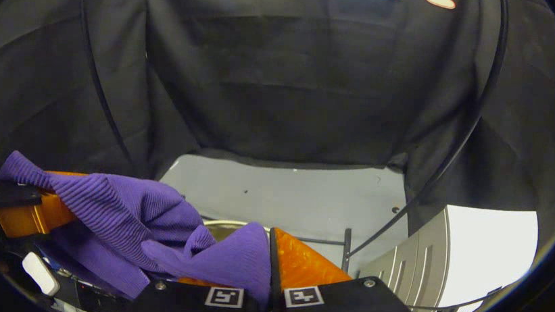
What is the distance between the camera and the surface at 379,213?
Options: 0.30 meters | 1.19 meters | 0.60 meters
1.19 meters
What is the distance between the camera and the surface at 266,183?
Options: 2.62 meters | 1.36 meters | 9.74 meters | 5.05 meters
1.36 meters
What is the distance between the camera and the surface at 274,199?
Options: 1.28 meters | 1.85 meters
1.28 meters
